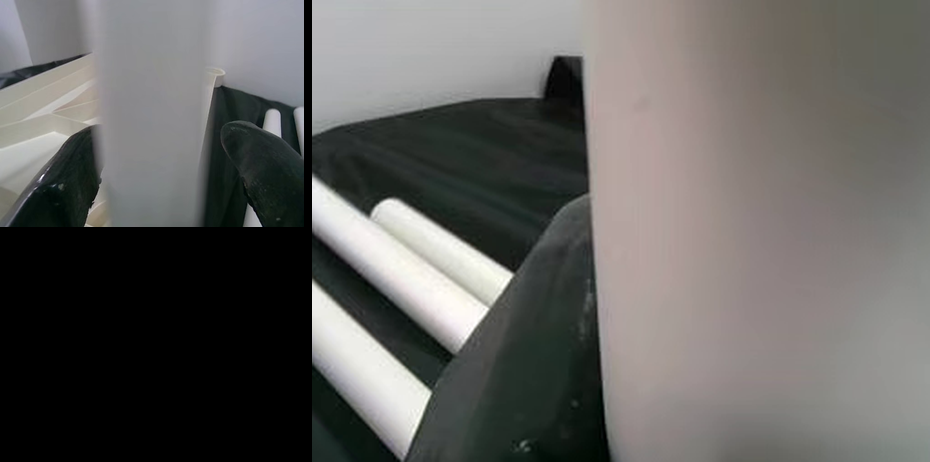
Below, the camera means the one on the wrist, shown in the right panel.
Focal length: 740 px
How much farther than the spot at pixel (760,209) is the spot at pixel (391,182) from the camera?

54.0 centimeters.

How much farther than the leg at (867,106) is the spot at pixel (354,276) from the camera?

45.9 centimeters.

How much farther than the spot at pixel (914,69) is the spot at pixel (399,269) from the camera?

43.8 centimeters.

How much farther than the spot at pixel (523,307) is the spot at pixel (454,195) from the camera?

54.1 centimeters.

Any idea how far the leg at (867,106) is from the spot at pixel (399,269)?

It comes to 46.3 centimeters.

